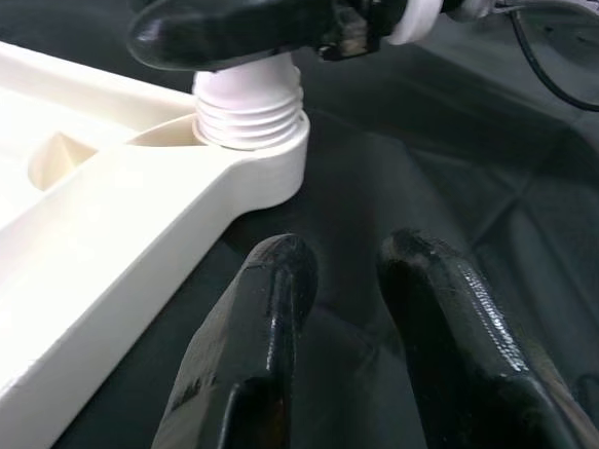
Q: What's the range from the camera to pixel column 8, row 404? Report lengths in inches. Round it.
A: Maybe 4 in.
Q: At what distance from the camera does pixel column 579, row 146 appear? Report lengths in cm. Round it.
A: Pixel column 579, row 146 sits about 24 cm away.
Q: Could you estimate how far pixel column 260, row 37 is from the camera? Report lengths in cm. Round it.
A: Close to 11 cm.
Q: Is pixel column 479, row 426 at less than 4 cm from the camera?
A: no
